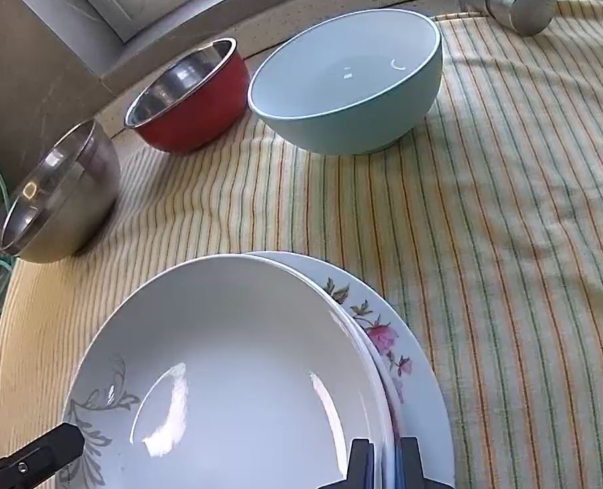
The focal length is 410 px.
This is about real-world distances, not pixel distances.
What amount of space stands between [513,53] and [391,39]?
3.63 inches

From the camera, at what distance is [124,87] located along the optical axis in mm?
505

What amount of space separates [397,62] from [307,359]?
0.584 ft

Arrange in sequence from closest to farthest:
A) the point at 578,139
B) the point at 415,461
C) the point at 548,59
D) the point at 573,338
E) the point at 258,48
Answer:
the point at 415,461, the point at 573,338, the point at 578,139, the point at 548,59, the point at 258,48

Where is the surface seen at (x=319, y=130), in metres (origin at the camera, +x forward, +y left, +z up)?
(0.195, -0.007, 0.056)

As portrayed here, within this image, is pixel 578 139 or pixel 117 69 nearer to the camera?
pixel 578 139

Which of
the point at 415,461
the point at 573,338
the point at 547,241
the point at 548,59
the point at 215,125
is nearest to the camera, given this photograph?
the point at 415,461

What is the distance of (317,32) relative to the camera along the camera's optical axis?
0.804ft

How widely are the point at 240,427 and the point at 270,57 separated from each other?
213 mm

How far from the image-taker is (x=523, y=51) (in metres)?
0.24

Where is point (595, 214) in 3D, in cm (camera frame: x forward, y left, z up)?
(16.2, -13.9, 2.3)

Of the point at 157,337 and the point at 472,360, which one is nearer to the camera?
the point at 472,360

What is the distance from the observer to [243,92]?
0.32 metres

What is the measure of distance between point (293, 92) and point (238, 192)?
0.07 m

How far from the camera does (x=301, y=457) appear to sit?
0.460 feet

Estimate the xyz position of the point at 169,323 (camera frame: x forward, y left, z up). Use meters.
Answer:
(0.191, 0.065, -0.035)

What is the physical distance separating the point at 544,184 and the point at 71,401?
0.883 feet

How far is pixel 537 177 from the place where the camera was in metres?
0.18

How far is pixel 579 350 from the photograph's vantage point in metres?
0.14

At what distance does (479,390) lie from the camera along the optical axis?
14.6cm

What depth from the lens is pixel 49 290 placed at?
362 millimetres

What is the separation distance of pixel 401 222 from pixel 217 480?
152 mm
